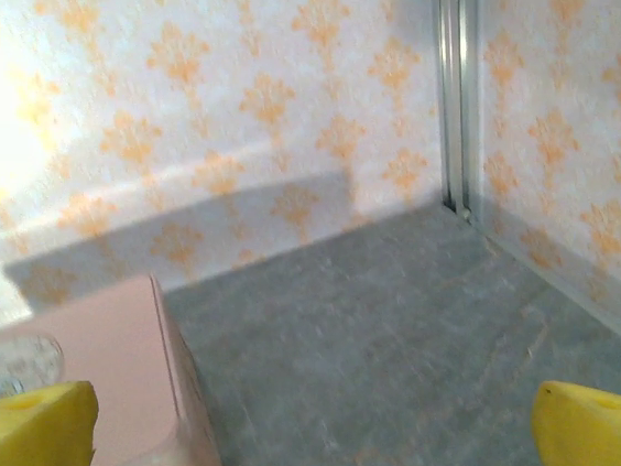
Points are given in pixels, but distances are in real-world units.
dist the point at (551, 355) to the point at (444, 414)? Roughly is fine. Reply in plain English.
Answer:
The Euclidean distance from the point at (551, 355) to the point at (444, 414) measures 0.09 m.
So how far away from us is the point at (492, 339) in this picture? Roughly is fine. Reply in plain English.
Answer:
The z-distance from the camera to the point at (492, 339) is 0.33 m.
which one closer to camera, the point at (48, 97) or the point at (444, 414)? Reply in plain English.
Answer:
In the depth comparison of the point at (48, 97) and the point at (444, 414), the closer one is the point at (444, 414).
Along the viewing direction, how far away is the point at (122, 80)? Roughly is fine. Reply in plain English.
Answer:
The point at (122, 80) has a depth from the camera of 0.40 m.
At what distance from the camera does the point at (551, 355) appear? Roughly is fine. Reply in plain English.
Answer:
Looking through the camera, the point at (551, 355) is about 0.30 m away.
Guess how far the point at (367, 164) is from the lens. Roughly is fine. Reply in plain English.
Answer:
Relative to the camera, the point at (367, 164) sits at a depth of 0.51 m.
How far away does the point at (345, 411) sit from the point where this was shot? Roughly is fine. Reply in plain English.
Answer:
The image puts the point at (345, 411) at a depth of 0.30 m.
